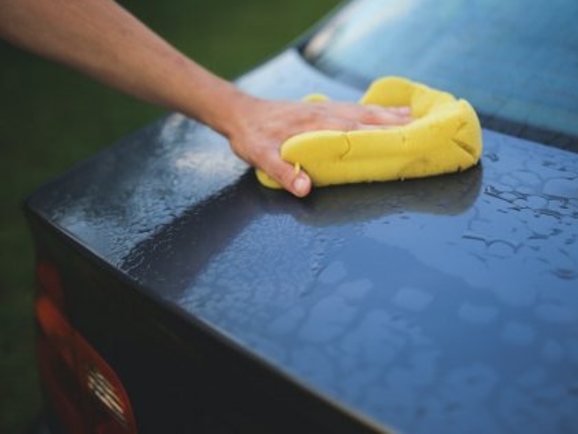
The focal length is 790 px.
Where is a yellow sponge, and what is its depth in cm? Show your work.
Pixel: (389, 146)
Endpoints: (257, 170), (477, 121)
Apparent size = sqrt((477 - 257)^2 + (170 - 121)^2) = 225 px
True size: about 20.0 cm
Distance = focal length * true size / apparent size = 790 * 20.0 / 225 = 70.2 cm
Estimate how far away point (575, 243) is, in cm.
61.7
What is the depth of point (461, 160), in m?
0.710
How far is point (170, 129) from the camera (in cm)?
84.7
